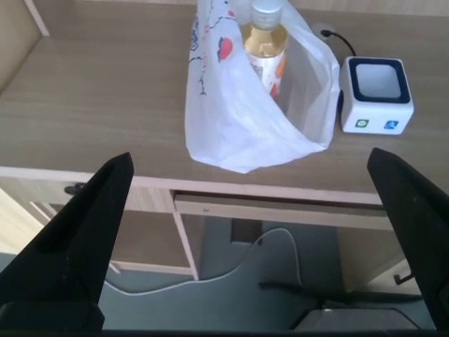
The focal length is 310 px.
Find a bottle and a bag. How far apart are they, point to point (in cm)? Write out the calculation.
Bottle: pixel (265, 36), depth ≈ 39.4 cm
Bag: pixel (244, 137), depth ≈ 36.2 cm
Gap across the image ≈ 13.6 cm
Depth gap = 39.4 - 36.2 = 3.2 cm
Straight-line distance = √(gap across the image² + depth gap²) = √(13.6² + 3.2²) = 14.0 cm
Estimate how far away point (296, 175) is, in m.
0.454
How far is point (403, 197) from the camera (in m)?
0.106
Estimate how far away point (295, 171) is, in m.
0.458
